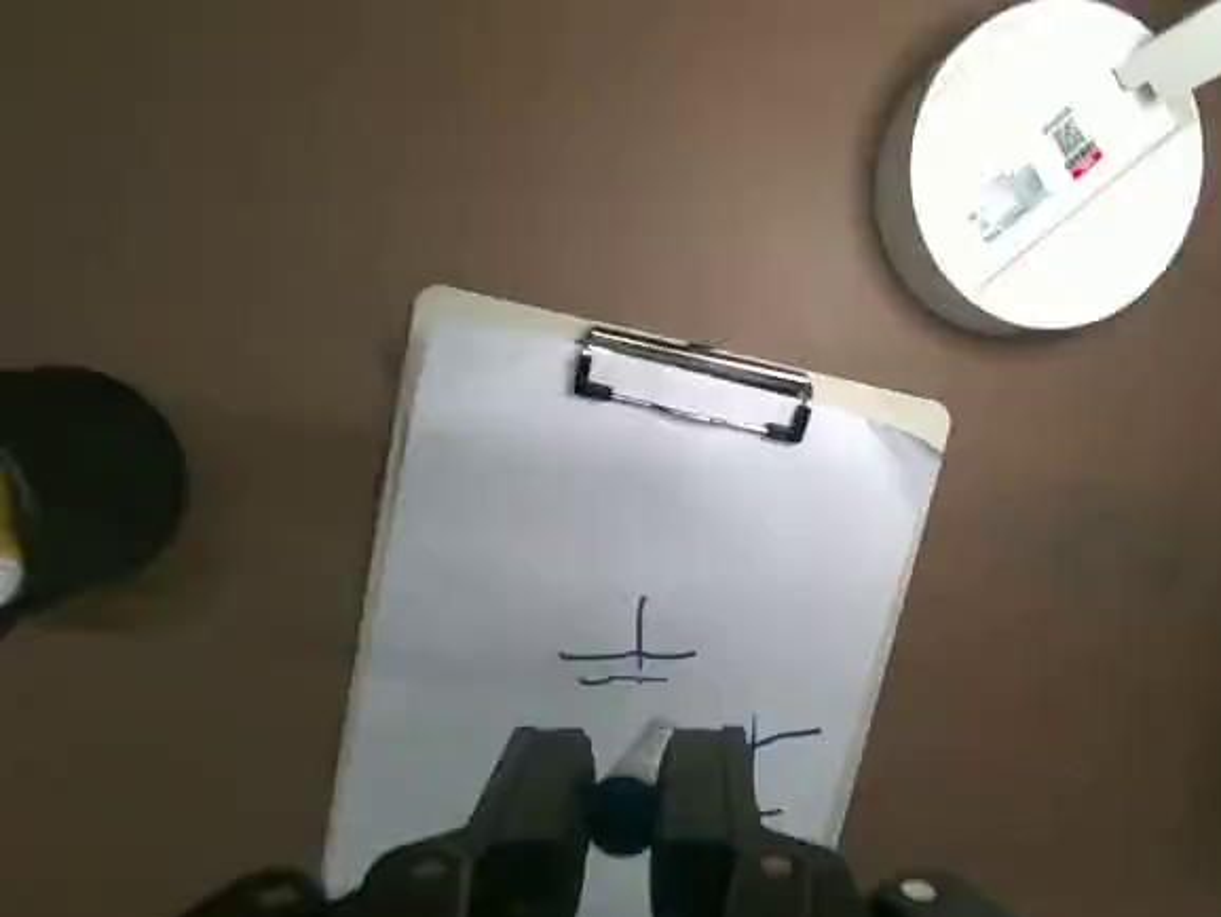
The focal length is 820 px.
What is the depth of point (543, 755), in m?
0.132
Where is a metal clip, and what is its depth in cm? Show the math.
Position in the image: (691, 385)
Endpoints: (576, 357), (811, 410)
Apparent span = √((811 − 576)² + (410 − 357)²) = 241 px
Real span ≈ 9.6 cm
Depth = focal length × real span ÷ apparent span = 820 × 9.6 ÷ 241 = 32.7 cm
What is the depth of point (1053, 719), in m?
0.378
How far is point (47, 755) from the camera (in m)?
0.323
